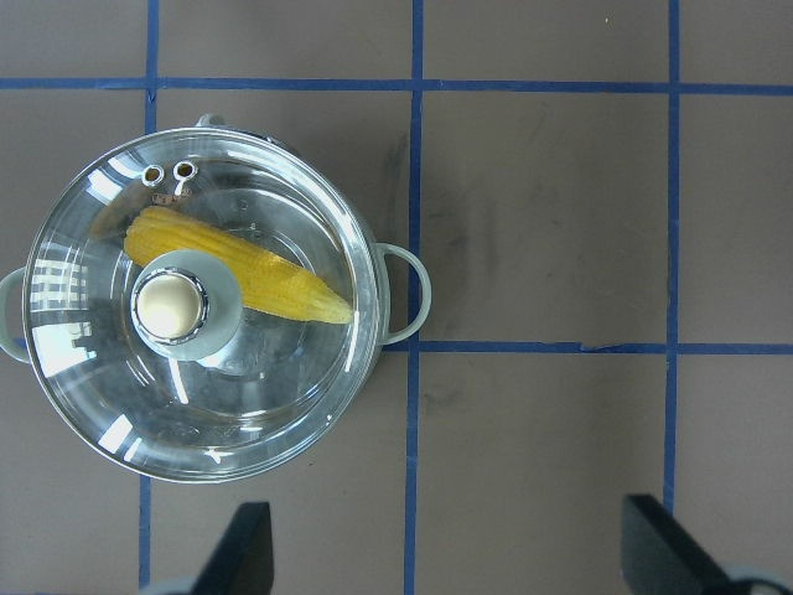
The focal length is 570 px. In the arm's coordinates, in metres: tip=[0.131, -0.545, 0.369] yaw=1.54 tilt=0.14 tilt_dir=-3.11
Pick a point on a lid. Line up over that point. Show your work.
Lid: pixel (188, 384)
Going straight down, the gripper lands at: (418, 379)
Gap right in the picture ≈ -0.189 m
Gap up in the picture ≈ 0.004 m
Picture right, in the arm's axes = (cos(yaw), sin(yaw)) = (cos(1.54), sin(1.54)) = (0.031, 1.000)
Picture up, in the arm's axes = (-sin(yaw), cos(yaw)) = (-1.000, 0.031)
Move = gap right × picture right + gap up × picture up = -0.189 × (0.031, 1.000) + 0.004 × (-1.000, 0.031) = (-0.010, -0.189) m
Goal = tip + move = (0.131, -0.545) + (-0.010, -0.189) = (0.121, -0.734) m
Length of the move = √((-0.010)² + (-0.189)²) = 0.189 m
Already lined up (within 0.02 m)? 0.189 ≥ 0.02, so no
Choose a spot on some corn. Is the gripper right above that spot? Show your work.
Corn: pixel (279, 288)
Going straight down, the gripper lands at: (418, 379)
Gap right in the picture ≈ -0.105 m
Gap up in the picture ≈ 0.080 m
Picture right, in the arm's axes = (cos(yaw), sin(yaw)) = (cos(1.54), sin(1.54)) = (0.031, 1.000)
Picture up, in the arm's axes = (-sin(yaw), cos(yaw)) = (-1.000, 0.031)
Move = gap right × picture right + gap up × picture up = -0.105 × (0.031, 1.000) + 0.080 × (-1.000, 0.031) = (-0.083, -0.103) m
Goal = tip + move = (0.131, -0.545) + (-0.083, -0.103) = (0.048, -0.648) m
Length of the move = √((-0.083)² + (-0.103)²) = 0.132 m
Lined up (within 0.02 m)? 0.132 ≥ 0.02, so no
